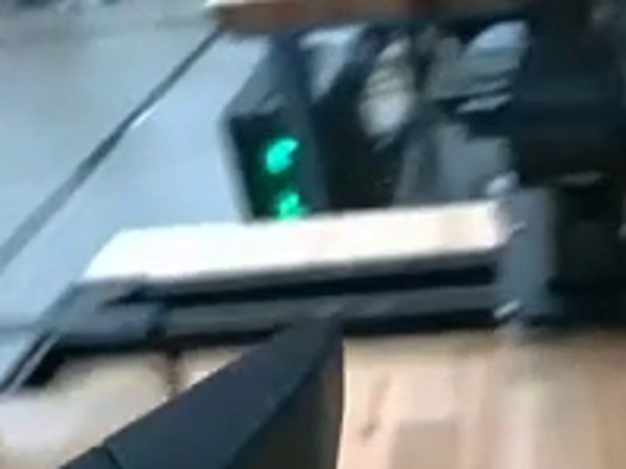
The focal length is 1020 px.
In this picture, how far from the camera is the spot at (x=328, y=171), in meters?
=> 1.92
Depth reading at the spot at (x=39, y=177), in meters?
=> 3.67
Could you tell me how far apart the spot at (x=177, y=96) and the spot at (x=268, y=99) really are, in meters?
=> 1.94
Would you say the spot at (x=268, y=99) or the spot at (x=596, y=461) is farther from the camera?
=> spot at (x=268, y=99)
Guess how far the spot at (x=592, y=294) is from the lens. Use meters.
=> 0.62
